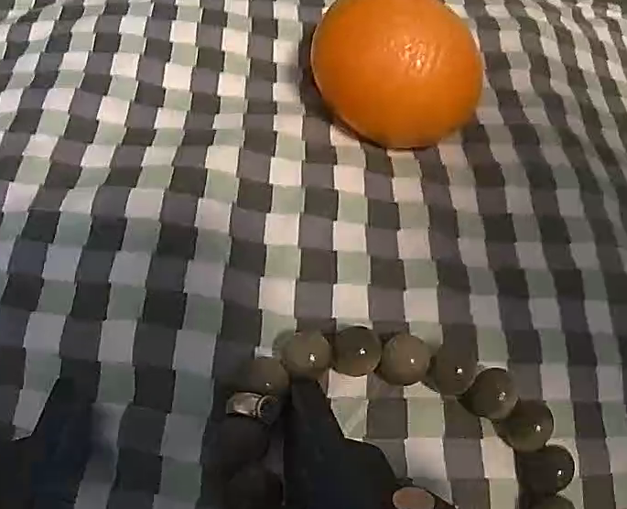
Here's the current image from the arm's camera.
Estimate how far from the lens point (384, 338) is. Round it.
14 cm.
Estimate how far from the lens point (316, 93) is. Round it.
18 cm.
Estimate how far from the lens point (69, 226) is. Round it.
14 cm.
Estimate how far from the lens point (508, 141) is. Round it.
19 cm.
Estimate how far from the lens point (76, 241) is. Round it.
14 cm.
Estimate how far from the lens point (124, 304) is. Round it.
13 cm.
